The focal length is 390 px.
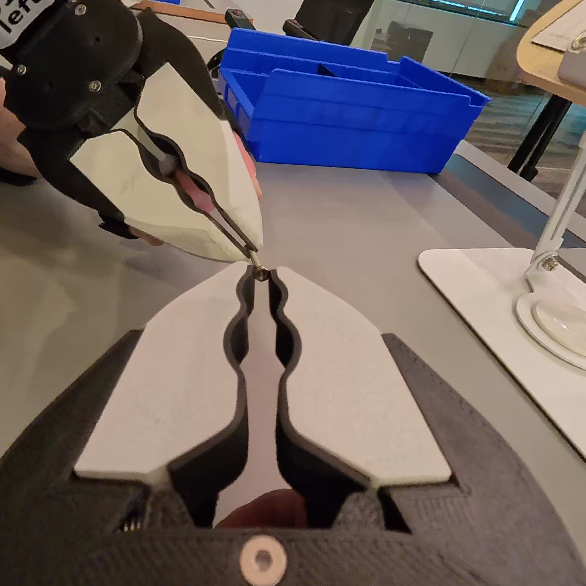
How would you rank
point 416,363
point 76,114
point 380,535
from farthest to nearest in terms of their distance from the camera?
point 76,114, point 416,363, point 380,535

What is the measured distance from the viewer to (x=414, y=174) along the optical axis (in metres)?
0.535

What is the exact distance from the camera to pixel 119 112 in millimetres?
178

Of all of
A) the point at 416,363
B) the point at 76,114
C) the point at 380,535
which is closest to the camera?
the point at 380,535

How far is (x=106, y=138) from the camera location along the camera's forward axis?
166 mm

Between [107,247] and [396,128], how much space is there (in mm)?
362

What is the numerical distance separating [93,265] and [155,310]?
6.2 centimetres

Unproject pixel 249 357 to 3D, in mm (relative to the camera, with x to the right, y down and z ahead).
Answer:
(-28, 39, 236)

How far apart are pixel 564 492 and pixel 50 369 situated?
0.283 metres

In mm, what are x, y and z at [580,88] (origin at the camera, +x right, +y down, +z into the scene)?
(185, -134, 268)

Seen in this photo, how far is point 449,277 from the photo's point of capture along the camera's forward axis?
35.1 cm

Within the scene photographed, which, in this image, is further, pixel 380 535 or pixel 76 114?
pixel 76 114

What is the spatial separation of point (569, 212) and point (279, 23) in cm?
529.6

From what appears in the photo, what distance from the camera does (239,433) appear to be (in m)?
0.071

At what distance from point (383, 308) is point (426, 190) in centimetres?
26.1

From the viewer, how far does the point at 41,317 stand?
0.220 metres

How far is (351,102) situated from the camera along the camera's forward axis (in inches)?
16.79

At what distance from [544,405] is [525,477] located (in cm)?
23.0

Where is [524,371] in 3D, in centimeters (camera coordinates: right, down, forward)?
(15.7, 5.4, 28.1)

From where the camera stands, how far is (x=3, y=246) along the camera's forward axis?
0.836ft

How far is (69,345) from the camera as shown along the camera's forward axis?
211mm

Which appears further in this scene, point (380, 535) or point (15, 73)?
point (15, 73)
